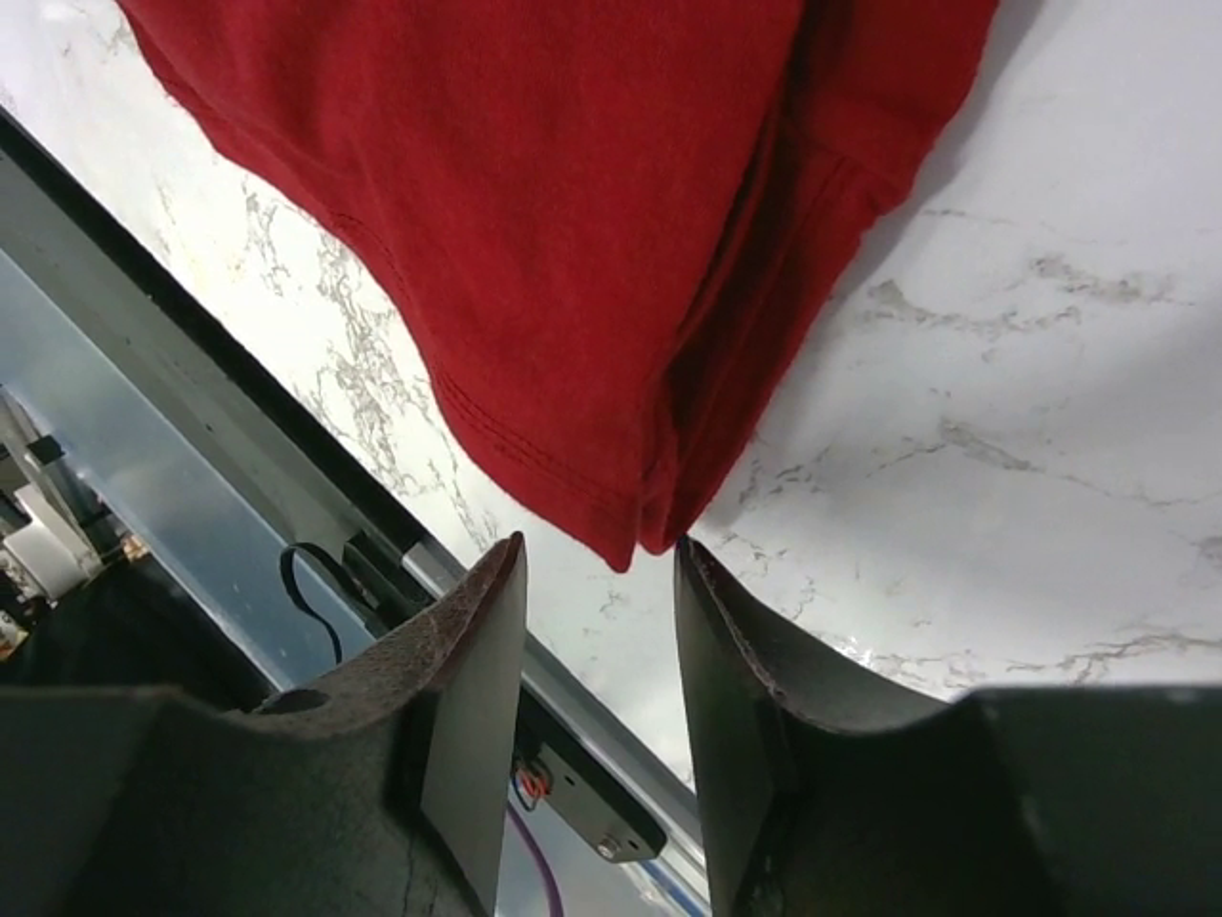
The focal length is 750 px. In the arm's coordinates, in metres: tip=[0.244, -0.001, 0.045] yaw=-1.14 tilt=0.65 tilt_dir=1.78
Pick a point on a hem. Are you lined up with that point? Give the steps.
Hem: at (619, 545)
Where the gripper would land if lowered vertically: (618, 542)
Gap right in the picture ≈ 0.000 m
Gap up in the picture ≈ -0.001 m
Picture right, in the arm's axes = (cos(yaw), sin(yaw)) = (cos(-1.14), sin(-1.14)) = (0.418, -0.909)
Picture up, in the arm's axes = (-sin(yaw), cos(yaw)) = (0.909, 0.418)
Move = gap right × picture right + gap up × picture up = 0.000 × (0.418, -0.909) + (-0.001) × (0.909, 0.418) = (-0.001, 0.000) m
New position = tip + move = (0.244, -0.001) + (-0.001, 0.000) = (0.243, -0.001) m
Distance to move = √((-0.001)² + 0.000²) = 0.001 m
Lined up (within 0.02 m)? 0.001 < 0.02, so yes
